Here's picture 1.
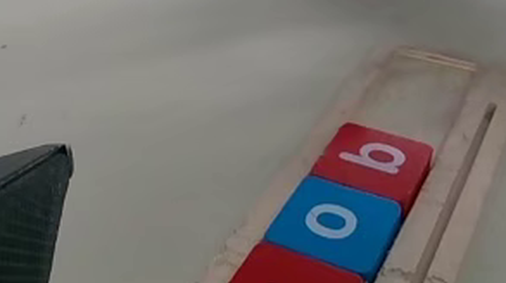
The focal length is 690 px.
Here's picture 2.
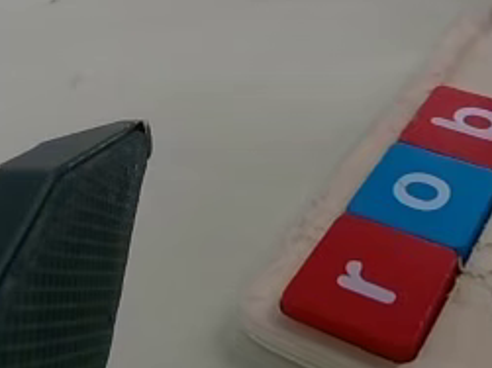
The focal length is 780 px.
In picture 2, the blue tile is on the right.
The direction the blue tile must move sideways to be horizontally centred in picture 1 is left.
